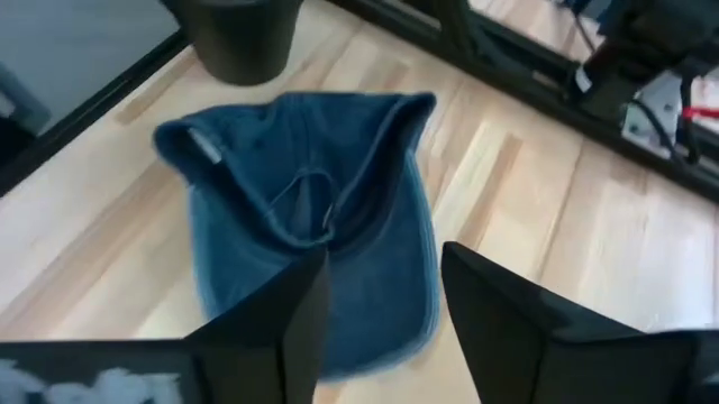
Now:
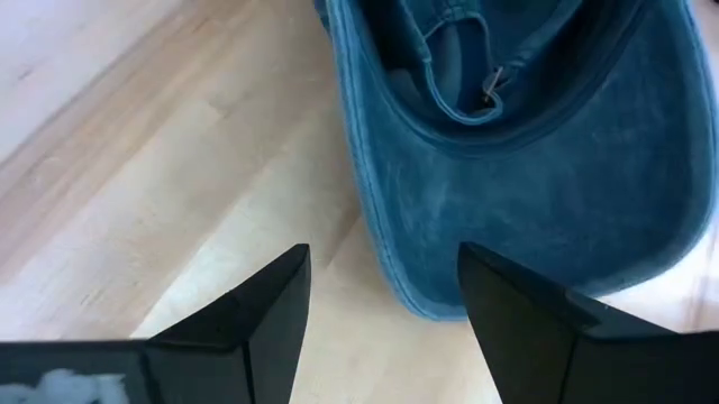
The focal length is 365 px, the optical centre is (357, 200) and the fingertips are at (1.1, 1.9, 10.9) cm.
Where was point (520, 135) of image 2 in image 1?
[350, 249]
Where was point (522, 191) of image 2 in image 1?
[345, 289]
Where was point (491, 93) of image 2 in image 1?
[327, 223]
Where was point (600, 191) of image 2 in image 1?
[391, 291]
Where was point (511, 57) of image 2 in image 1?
[336, 200]
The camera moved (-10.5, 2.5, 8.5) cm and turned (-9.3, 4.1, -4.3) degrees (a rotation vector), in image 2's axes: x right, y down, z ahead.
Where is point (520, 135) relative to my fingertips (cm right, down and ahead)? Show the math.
Same point in image 1: (350, 249)
Lens distortion: small
Without the rotation = (350, 249) rotated by (9.3, -4.1, 4.3) degrees = (323, 188)
Disparity in x = 323 - 520 = -197 px
Pixels from centre = 323 - 357 = -34 px
Depth = (focal length · move right - pixels from centre · move ahead) / disparity = (365 · (-10.5) - (-34) · 8.5) / (-197) = (-3832.5 - (-289)) / (-197) = -3543.5 / (-197) = 18.0 cm
Right of the camera = (x - centre x) · depth / focal length = (520 - 357) · 18.0 / 365 = 8.0 cm
Down from the camera = (y - centre y) · depth / focal length = (135 - 200) · 18.0 / 365 = -3.2 cm
From the fingertips = (right, down, depth) - fingertips = (8.0, -3.2, 18.0) - (1.1, 1.9, 10.9) = (6.9, -5.1, 7.1) cm
Between the fingers? no
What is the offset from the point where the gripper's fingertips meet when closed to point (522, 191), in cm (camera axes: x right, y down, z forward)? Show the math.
Same point in image 1: (345, 289)
Lens distortion: small
Without the rotation = (345, 289) rotated by (9.3, -4.1, 4.3) degrees = (315, 226)
Disparity in x = 315 - 522 = -207 px
Pixels from centre = 315 - 357 = -42 px
Depth = (focal length · move right - pixels from centre · move ahead) / disparity = (365 · (-10.5) - (-42) · 8.5) / (-207) = (-3832.5 - (-357)) / (-207) = -3475.5 / (-207) = 16.8 cm
Right of the camera = (x - centre x) · depth / focal length = (522 - 357) · 16.8 / 365 = 7.6 cm
Down from the camera = (y - centre y) · depth / focal length = (191 - 200) · 16.8 / 365 = -0.4 cm
From the fingertips = (right, down, depth) - fingertips = (7.6, -0.4, 16.8) - (1.1, 1.9, 10.9) = (6.5, -2.3, 5.9) cm
Between the fingers? no
